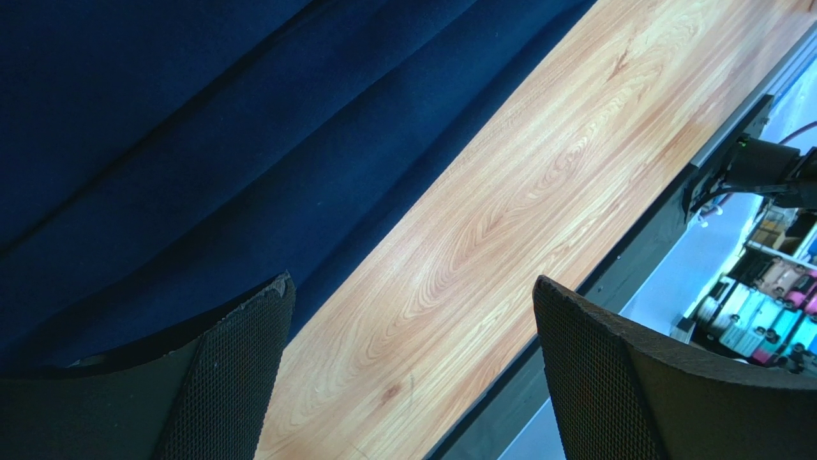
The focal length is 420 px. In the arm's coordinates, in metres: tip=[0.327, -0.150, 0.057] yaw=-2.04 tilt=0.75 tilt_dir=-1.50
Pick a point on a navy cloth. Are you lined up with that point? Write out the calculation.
Navy cloth: pixel (268, 179)
Going straight down, the gripper lands at: (343, 232)
Error right in the image ≈ -0.029 m
Error up in the image ≈ 0.032 m
Image right, in the arm's axes = (cos(yaw), sin(yaw)) = (cos(-2.04), sin(-2.04)) = (-0.452, -0.892)
Image up, in the arm's axes = (-sin(yaw), cos(yaw)) = (0.892, -0.452)
Move = error right × image right + error up × image up = -0.029 × (-0.452, -0.892) + 0.032 × (0.892, -0.452) = (0.042, 0.011) m
Target = tip + move = (0.327, -0.150) + (0.042, 0.011) = (0.369, -0.139) m
Distance to move = √(0.042² + 0.011²) = 0.043 m
Lined up (within 0.02 m)? 0.043 ≥ 0.02, so no
